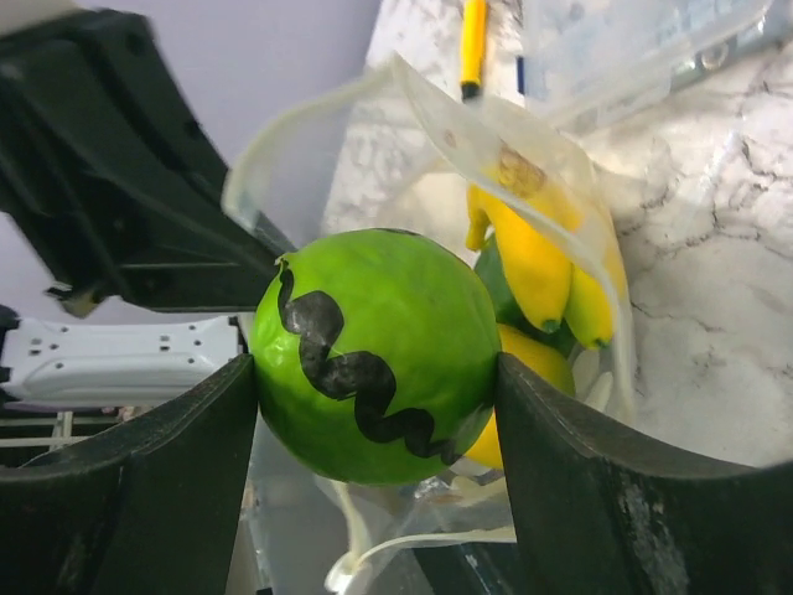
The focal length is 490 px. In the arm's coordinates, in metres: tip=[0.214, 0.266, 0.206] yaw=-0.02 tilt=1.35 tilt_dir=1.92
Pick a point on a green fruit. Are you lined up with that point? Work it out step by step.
Green fruit: at (378, 397)
Where the gripper would land if lowered vertically: (709, 388)
Error right in the picture ≈ 0.021 m, after correcting for the viewing angle (in raw pixels, the point is left of the landing spot)
Error up in the picture ≈ -0.012 m
Picture right, in the arm's axes = (cos(yaw), sin(yaw)) = (cos(-0.02), sin(-0.02)) = (1.000, -0.020)
Picture up, in the arm's axes = (-sin(yaw), cos(yaw)) = (0.020, 1.000)
Move = error right × picture right + error up × picture up = 0.021 × (1.000, -0.020) + (-0.012) × (0.020, 1.000) = (0.021, -0.012) m
Goal = tip + move = (0.214, 0.266) + (0.021, -0.012) = (0.235, 0.254) m
Length of the move = √(0.021² + (-0.012)²) = 0.024 m
Lined up (within 0.02 m)? 0.024 ≥ 0.02, so no
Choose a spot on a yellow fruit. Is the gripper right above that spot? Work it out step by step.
Yellow fruit: at (538, 356)
Where the gripper would land if lowered vertically: (709, 388)
Error right in the picture ≈ -0.047 m
Error up in the picture ≈ 0.018 m
Picture right, in the arm's axes = (cos(yaw), sin(yaw)) = (cos(-0.02), sin(-0.02)) = (1.000, -0.020)
Picture up, in the arm's axes = (-sin(yaw), cos(yaw)) = (0.020, 1.000)
Move = error right × picture right + error up × picture up = -0.047 × (1.000, -0.020) + 0.018 × (0.020, 1.000) = (-0.047, 0.019) m
Goal = tip + move = (0.214, 0.266) + (-0.047, 0.019) = (0.167, 0.285) m
Length of the move = √((-0.047)² + 0.019²) = 0.051 m
Lined up (within 0.02 m)? 0.051 ≥ 0.02, so no
